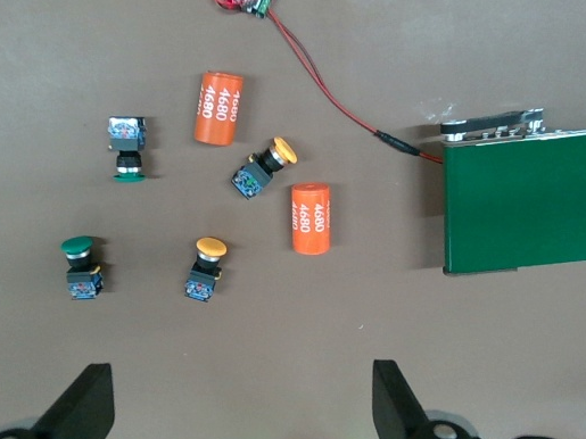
[INFO] the long dark-green conveyor belt at x=536, y=200 / point x=248, y=291 distance: 36.6 centimetres
[INFO] camera-to-long dark-green conveyor belt at x=536, y=200 distance: 49.6 centimetres
[INFO] nearer the camera, point x=516, y=160 or point x=157, y=214: Point x=516, y=160
[INFO] point x=248, y=291 depth (from camera): 60.3 centimetres
[INFO] camera-to-point x=100, y=151 distance: 54.0 centimetres
[INFO] point x=305, y=306 → point x=36, y=239 length: 37.3 centimetres
